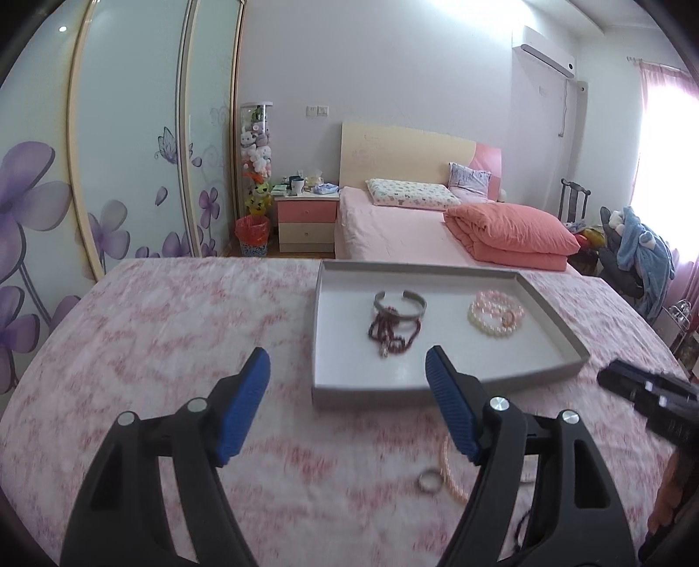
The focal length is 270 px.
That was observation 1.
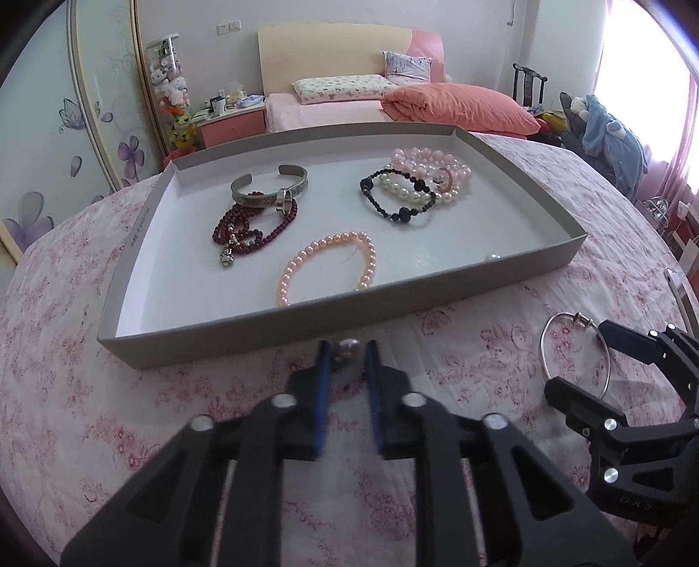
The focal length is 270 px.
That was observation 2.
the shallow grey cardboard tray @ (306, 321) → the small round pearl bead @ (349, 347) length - 1 inch
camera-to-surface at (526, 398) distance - 4 inches
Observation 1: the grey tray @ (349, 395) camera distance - 8 inches
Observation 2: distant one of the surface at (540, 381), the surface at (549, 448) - The surface at (540, 381)
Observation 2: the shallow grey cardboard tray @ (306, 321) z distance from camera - 5 inches
